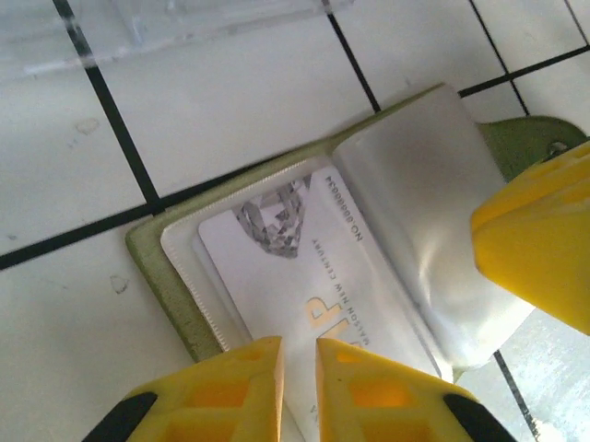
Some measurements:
does the camera sit more than 0.3 m from point (297,335)
Answer:
no
depth from camera for the wallet at (300,249)
Tell me briefly.
Answer:
Depth: 0.118 m.
Tell me the distance from the viewpoint to point (548,102). Tell me briefly.
Answer:
Maybe 0.210 m.
Who is nearer to the camera, point (123,230) or point (362,122)? Answer in a sentence.
Answer:
It's point (123,230).
How far is it from the wallet at (300,249) over to point (241,108)? Tell me briefly.
Answer:
0.055 m or so.
